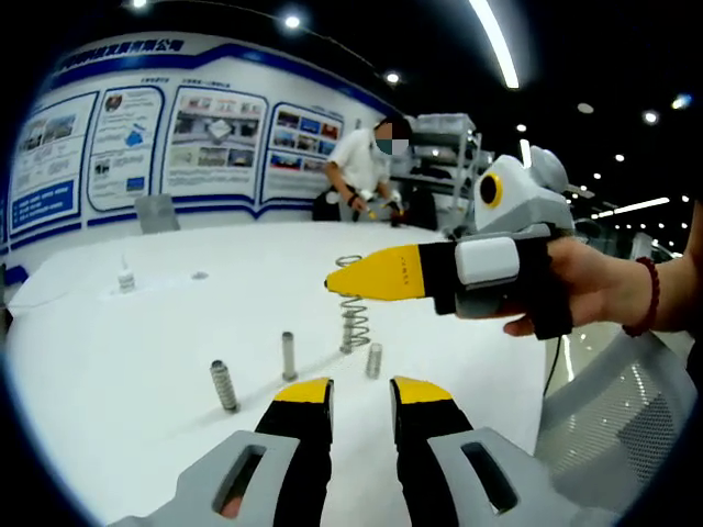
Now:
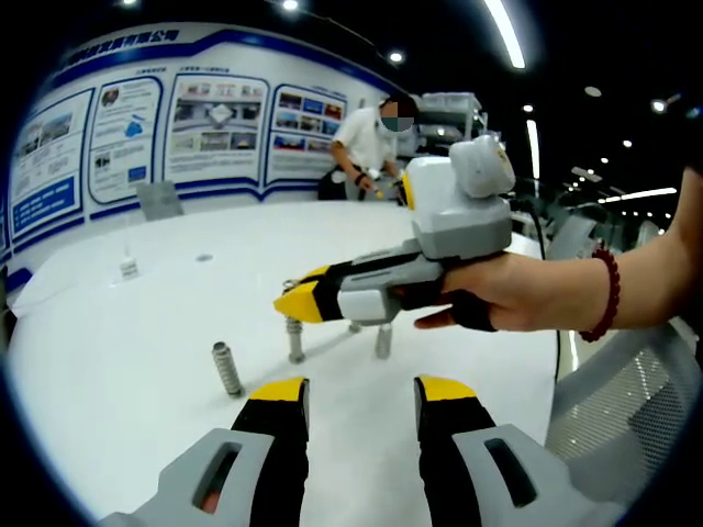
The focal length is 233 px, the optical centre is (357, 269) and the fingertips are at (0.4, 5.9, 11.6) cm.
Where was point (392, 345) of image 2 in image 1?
[382, 365]
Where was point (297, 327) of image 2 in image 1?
[290, 347]
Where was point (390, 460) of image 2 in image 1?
[379, 470]
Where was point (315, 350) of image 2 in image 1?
[308, 370]
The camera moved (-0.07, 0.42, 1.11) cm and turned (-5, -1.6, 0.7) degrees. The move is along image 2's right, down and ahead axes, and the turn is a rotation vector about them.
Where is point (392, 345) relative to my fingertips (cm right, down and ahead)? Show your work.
Match in image 1: (382, 365)
Lens distortion: small
Without the rotation = (382, 365) rotated by (5, 1.6, -0.7) degrees = (389, 342)
Parallax in x = 389 - 392 = -3 px, too small to triangulate
Depth ≈ 25.9 cm
Right of the camera ≈ 4.1 cm
Down from the camera ≈ 8.9 cm
From the fingertips = (right, down, depth) - fingertips = (4.1, 8.9, 25.9) - (0.4, 5.9, 11.6) = (3.7, 3.0, 14.3) cm
Would the fingertips close on that exact spot? no
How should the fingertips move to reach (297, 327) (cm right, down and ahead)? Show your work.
Match in image 1: (290, 347)
Lens distortion: small
Without the rotation = (290, 347) rotated by (5, 1.6, -0.7) degrees = (299, 325)
Parallax in x = 299 - 297 = 2 px, too small to triangulate
Depth ≈ 20.2 cm
Right of the camera ≈ -5.4 cm
Down from the camera ≈ 5.3 cm
From the fingertips = (right, down, depth) - fingertips = (-5.4, 5.3, 20.2) - (0.4, 5.9, 11.6) = (-5.8, -0.6, 8.6) cm
Would the fingertips close on that exact spot? no
